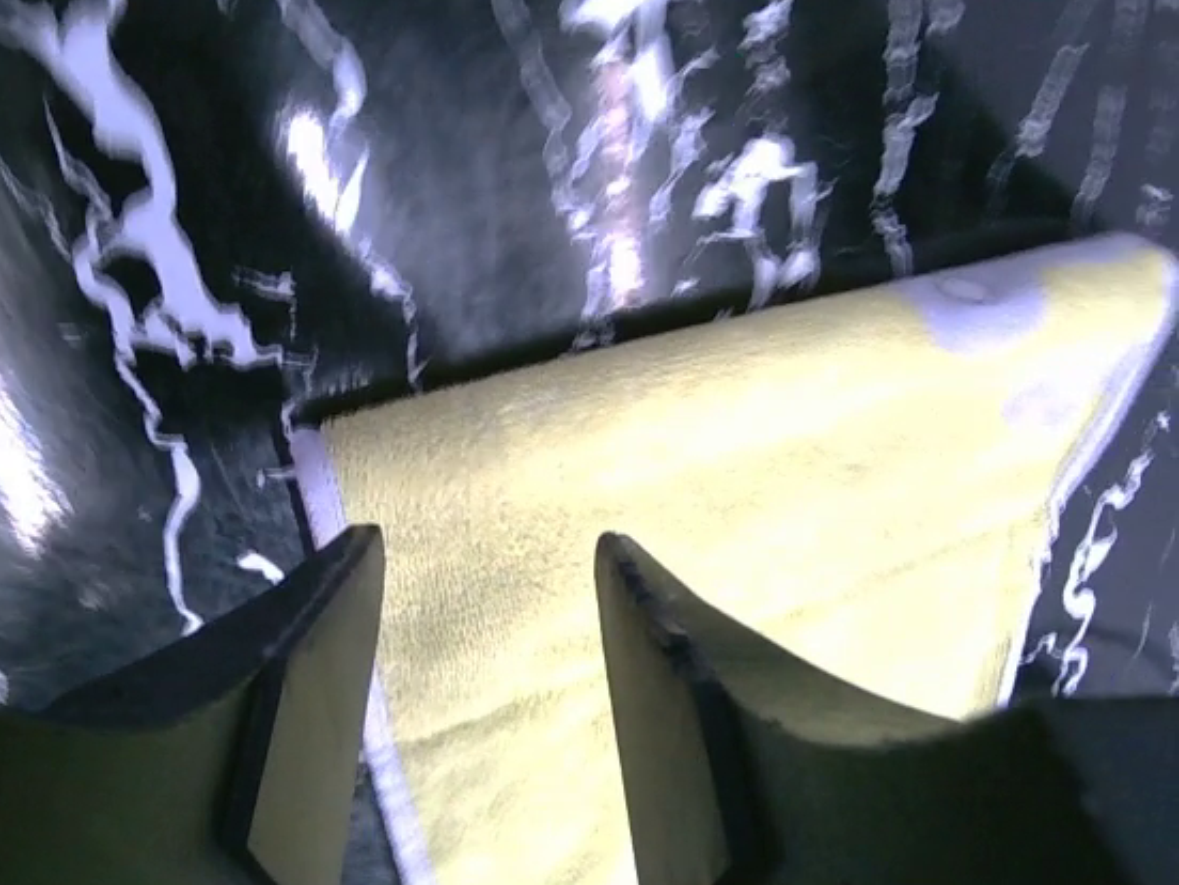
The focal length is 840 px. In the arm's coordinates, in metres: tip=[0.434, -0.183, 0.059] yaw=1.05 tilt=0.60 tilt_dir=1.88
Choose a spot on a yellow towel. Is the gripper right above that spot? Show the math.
Yellow towel: pixel (849, 467)
Going straight down, the gripper lands at: (414, 461)
Error right in the image ~ 0.125 m
Error up in the image ~ -0.023 m
Image right, in the arm's axes = (cos(yaw), sin(yaw)) = (cos(1.05), sin(1.05)) = (0.498, 0.867)
Image up, in the arm's axes = (-sin(yaw), cos(yaw)) = (-0.867, 0.498)
Move = error right * image right + error up * image up = 0.125 * (0.498, 0.867) + (-0.023) * (-0.867, 0.498) = (0.082, 0.097) m
Goal = tip + move = (0.434, -0.183) + (0.082, 0.097) = (0.516, -0.086) m
Length of the move = sqrt(0.082**2 + 0.097**2) = 0.127 m
Lined up (within 0.02 m)? 0.127 >= 0.02, so no
